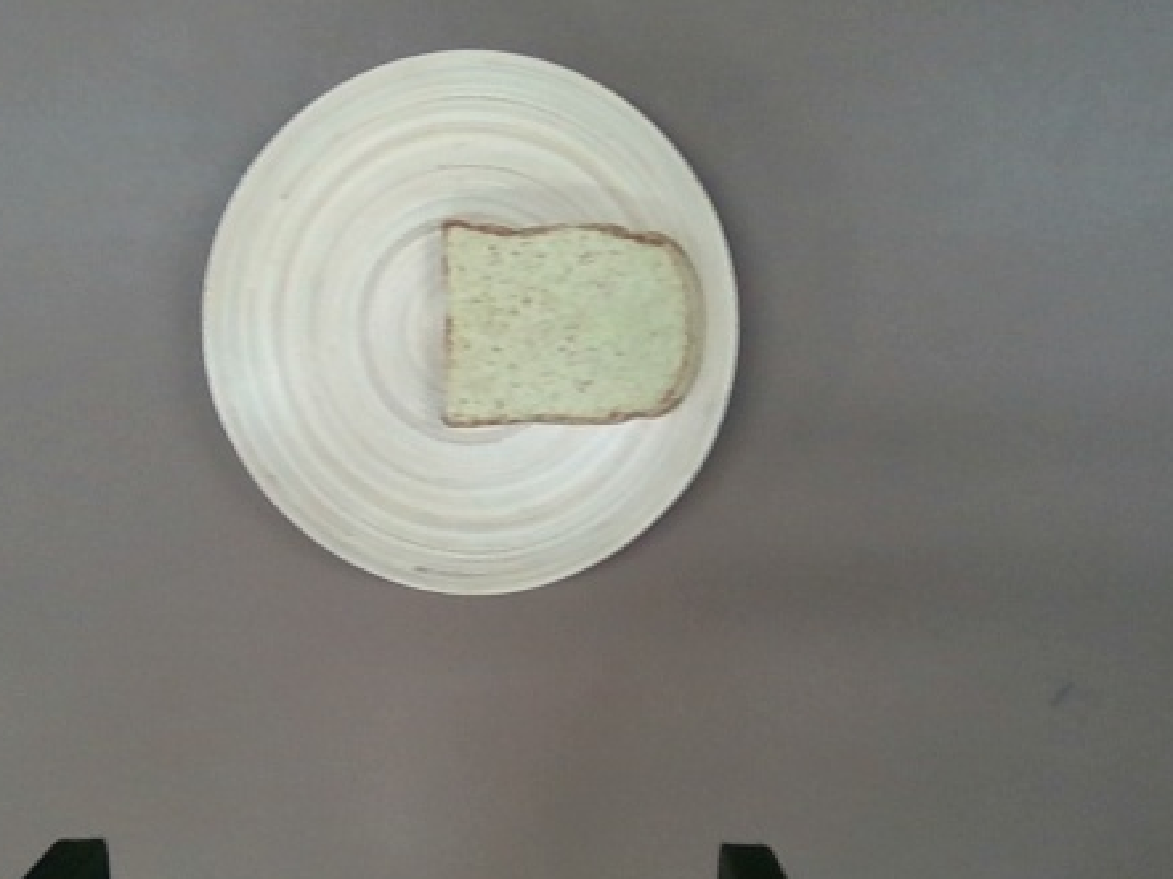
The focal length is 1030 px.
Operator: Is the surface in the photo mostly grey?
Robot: Yes, it is.
Operator: i need the depth for the plate located at (x=335, y=397)
Reply in plain English.
Robot: That's 61.9 cm.
Operator: Tell me if the toast located at (x=563, y=327) would slide into a 29 cm opening without touching the sides. Return a boolean.
Robot: True
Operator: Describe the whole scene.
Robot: A slice of bread with a brown crust lies on a round, whitish plate marked with concentric rings. The plate sits on a plain greyish surface. Two dark gripper tips show at the bottom edge of the view.
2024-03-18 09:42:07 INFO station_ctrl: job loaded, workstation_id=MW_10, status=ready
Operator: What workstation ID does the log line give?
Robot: MW_10
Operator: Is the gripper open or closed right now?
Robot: It is open.
